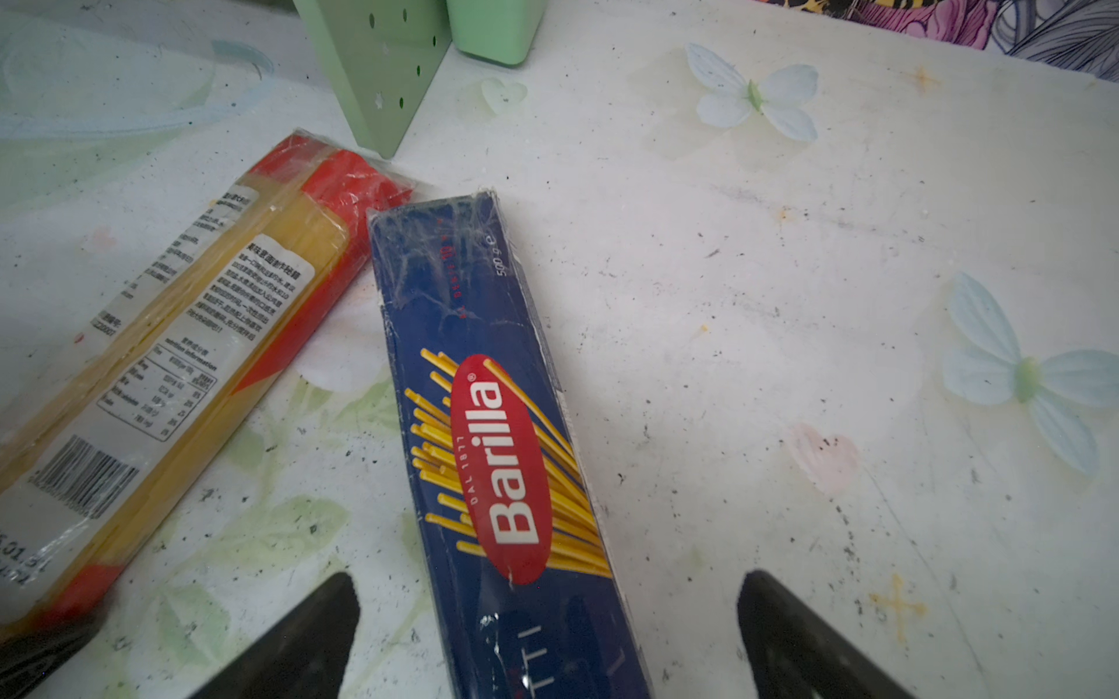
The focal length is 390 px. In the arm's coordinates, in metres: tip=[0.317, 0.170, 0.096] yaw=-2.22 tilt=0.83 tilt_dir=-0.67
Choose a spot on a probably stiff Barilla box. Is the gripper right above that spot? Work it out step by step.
Probably stiff Barilla box: at (530, 607)
Going straight down, the gripper lands at: (539, 572)
Gap right in the image ≈ -0.004 m
Gap up in the image ≈ -0.010 m
Image right, in the arm's axes = (cos(yaw), sin(yaw)) = (cos(-2.22), sin(-2.22)) = (-0.605, -0.797)
Image up, in the arm's axes = (-sin(yaw), cos(yaw)) = (0.797, -0.605)
Move = gap right × image right + gap up × image up = -0.004 × (-0.605, -0.797) + (-0.010) × (0.797, -0.605) = (-0.006, 0.009) m
New position = tip + move = (0.317, 0.170) + (-0.006, 0.009) = (0.311, 0.179) m
Length of the move = √((-0.006)² + 0.009²) = 0.011 m
Lined up (within 0.02 m)? 0.011 < 0.02, so yes
